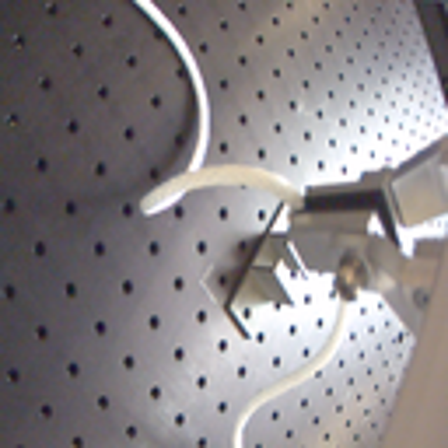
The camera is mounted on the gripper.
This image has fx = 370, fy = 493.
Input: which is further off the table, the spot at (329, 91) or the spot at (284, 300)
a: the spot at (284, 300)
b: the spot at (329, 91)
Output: a
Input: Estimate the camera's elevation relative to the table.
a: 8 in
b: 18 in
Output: a
